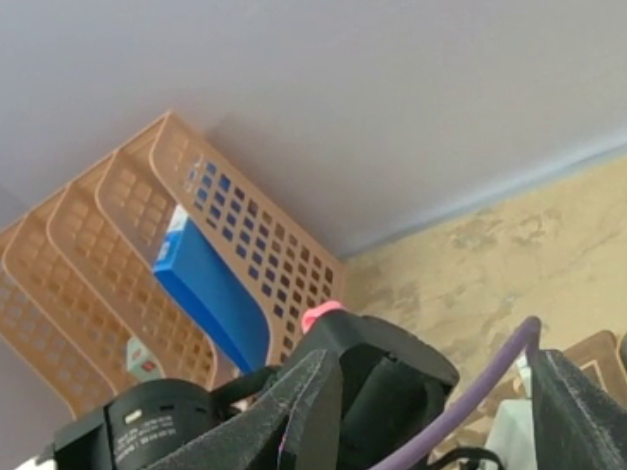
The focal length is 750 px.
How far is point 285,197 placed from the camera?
905 millimetres

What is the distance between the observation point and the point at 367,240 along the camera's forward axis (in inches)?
35.86

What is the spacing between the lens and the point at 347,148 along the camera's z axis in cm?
82.2

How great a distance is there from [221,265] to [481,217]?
10.70 inches

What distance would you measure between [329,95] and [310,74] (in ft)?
0.094

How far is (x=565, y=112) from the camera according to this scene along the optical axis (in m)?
0.709

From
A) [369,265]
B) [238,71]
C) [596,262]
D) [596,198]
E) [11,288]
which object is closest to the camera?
[596,262]

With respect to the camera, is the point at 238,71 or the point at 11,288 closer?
the point at 238,71

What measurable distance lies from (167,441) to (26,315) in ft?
2.238

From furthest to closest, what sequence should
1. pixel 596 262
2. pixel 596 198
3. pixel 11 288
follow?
1. pixel 11 288
2. pixel 596 198
3. pixel 596 262

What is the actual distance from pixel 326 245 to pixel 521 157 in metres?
0.278

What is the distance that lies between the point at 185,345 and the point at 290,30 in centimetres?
36.9

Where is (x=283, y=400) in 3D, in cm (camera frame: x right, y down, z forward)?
(-0.4, 2.5, 11.3)

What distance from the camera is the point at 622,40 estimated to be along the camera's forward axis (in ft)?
2.088

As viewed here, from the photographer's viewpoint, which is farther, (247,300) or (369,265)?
(369,265)

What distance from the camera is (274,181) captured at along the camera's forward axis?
34.99 inches

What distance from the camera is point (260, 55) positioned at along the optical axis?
763 mm

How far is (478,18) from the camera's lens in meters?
0.663

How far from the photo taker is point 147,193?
32.50 inches

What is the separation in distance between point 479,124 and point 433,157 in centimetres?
6.9

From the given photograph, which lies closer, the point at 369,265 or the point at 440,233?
the point at 440,233

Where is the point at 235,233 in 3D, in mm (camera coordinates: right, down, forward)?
(-75, -1, 775)

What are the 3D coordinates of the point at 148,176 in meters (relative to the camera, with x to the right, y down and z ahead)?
(-0.167, -0.060, 0.830)
